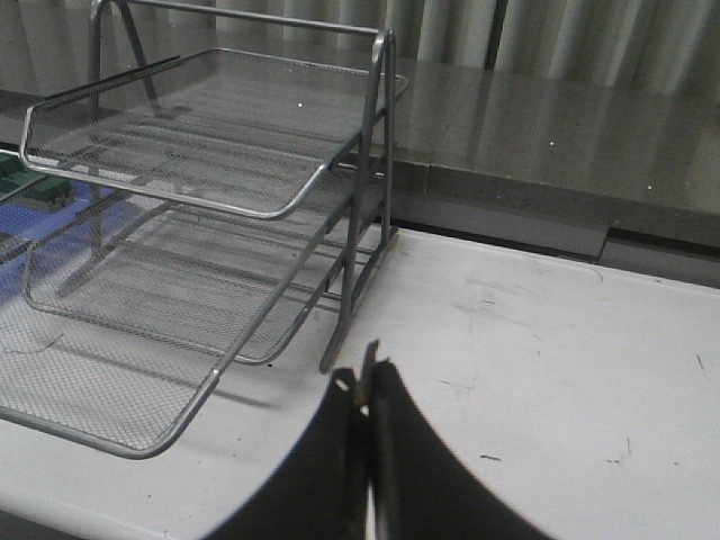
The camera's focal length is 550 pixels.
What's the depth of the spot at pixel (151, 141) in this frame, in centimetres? 50.9cm.
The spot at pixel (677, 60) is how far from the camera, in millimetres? 1130mm.
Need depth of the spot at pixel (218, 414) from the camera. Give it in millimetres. 441mm.
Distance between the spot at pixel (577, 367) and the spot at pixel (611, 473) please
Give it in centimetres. 11.9cm.
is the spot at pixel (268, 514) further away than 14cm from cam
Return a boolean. False
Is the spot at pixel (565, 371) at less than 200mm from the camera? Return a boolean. False
